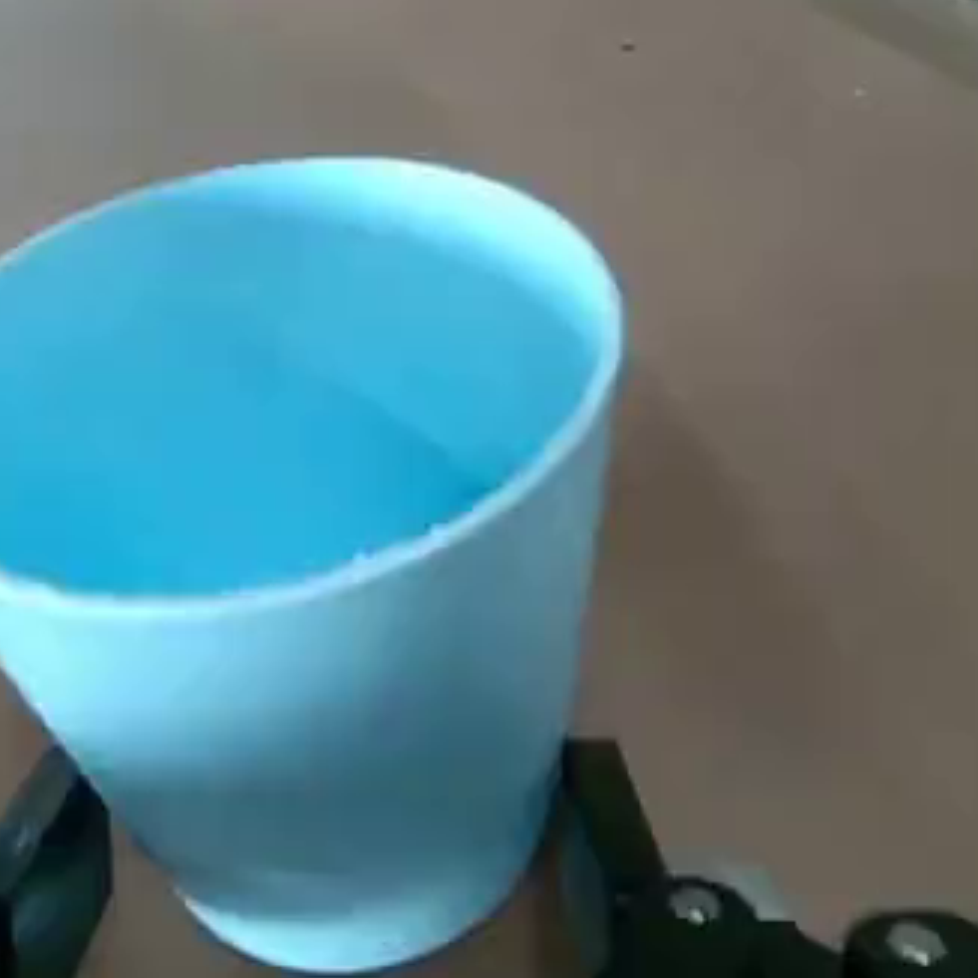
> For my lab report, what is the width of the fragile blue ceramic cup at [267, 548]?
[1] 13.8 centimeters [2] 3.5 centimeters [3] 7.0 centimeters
3
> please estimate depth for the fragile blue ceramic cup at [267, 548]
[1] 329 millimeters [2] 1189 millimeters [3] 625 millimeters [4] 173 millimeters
4
